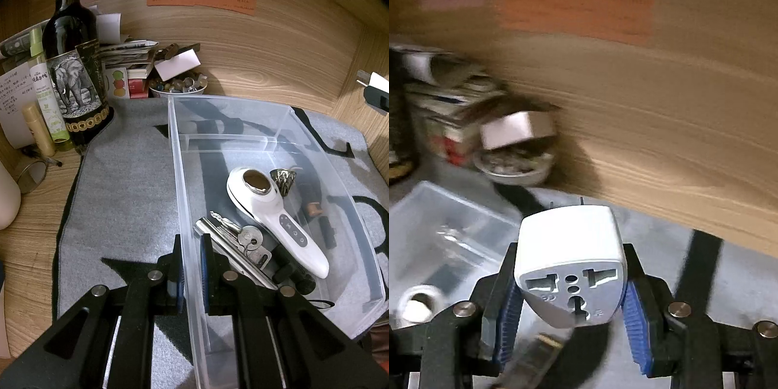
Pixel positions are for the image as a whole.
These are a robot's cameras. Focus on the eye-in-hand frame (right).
Measured across, the white plug adapter at (572, 271) comes to 4 centimeters.
Measured from the camera, the white plug adapter at (572, 271) is 9 centimeters away.
